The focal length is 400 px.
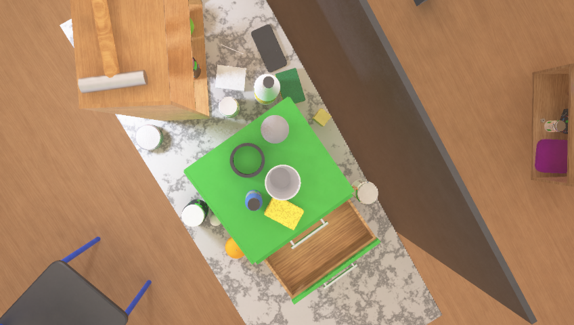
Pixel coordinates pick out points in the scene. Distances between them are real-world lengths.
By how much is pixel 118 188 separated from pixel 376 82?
5.281 feet

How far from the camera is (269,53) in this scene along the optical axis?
4.369ft

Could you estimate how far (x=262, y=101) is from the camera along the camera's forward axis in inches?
48.17

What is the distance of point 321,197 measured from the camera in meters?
1.092

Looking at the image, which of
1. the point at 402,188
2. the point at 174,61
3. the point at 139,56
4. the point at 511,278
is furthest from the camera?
the point at 402,188

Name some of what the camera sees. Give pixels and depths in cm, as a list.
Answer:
- jar (365, 191): 129.7 cm
- bottle (267, 89): 108.6 cm

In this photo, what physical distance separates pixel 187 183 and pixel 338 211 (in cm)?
51.4

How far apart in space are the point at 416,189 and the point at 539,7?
5.421 ft

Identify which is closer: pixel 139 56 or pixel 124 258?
pixel 139 56

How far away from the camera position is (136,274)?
2289mm

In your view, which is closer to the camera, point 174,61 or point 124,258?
point 174,61

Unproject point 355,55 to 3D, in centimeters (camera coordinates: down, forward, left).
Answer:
(-36.8, 137.2, -23.7)

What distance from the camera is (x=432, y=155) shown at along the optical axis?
1.215m

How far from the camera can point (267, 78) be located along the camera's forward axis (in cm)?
104.8

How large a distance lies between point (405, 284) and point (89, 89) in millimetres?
1216

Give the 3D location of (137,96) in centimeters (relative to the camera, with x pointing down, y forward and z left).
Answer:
(-11.8, 71.2, 26.9)

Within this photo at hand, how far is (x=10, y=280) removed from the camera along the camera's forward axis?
2235mm

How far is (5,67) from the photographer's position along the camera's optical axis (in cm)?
215.4
